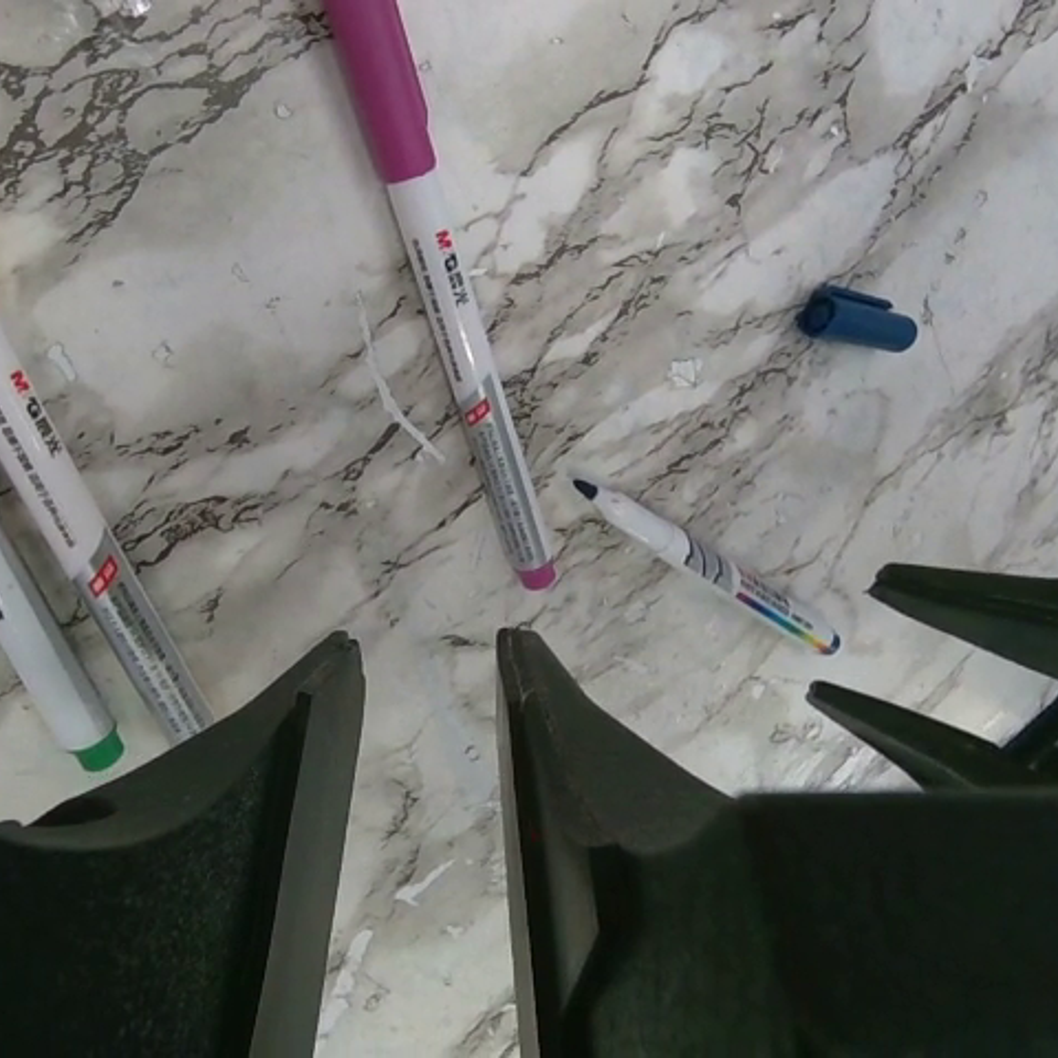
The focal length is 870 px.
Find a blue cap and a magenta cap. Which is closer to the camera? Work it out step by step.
Blue cap: at (840, 314), depth ≈ 22.9 cm
Magenta cap: at (389, 111), depth ≈ 15.2 cm
Comparison: 15.2 < 22.9
Closer: magenta cap
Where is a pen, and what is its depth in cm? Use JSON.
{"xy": [433, 236], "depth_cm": 16.5}
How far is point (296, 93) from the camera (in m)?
0.153
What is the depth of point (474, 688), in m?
0.225
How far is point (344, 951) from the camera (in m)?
0.236
